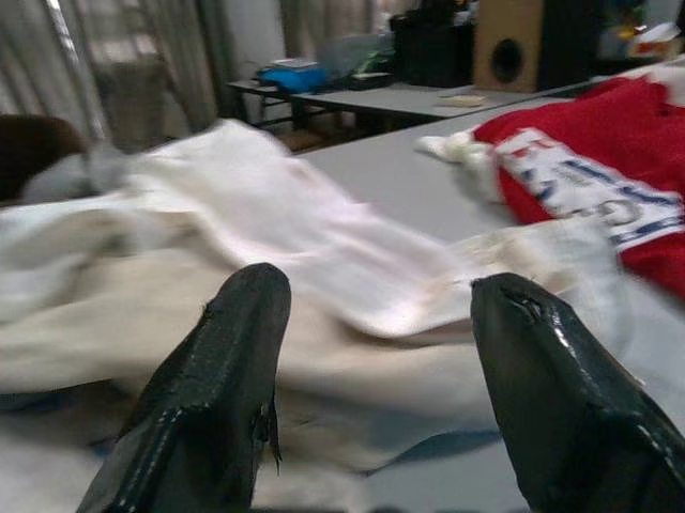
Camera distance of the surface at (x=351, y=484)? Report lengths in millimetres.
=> 218 mm or so.
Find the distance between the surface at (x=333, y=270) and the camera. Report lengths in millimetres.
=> About 229 mm from the camera.
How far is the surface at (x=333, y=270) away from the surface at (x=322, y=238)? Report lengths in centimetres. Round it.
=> My estimate is 3 cm.
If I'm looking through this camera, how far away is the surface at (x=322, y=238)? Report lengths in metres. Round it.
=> That's 0.25 m.
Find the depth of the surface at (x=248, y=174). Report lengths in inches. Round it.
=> 11 in or so.
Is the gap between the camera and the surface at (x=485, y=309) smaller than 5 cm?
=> No.
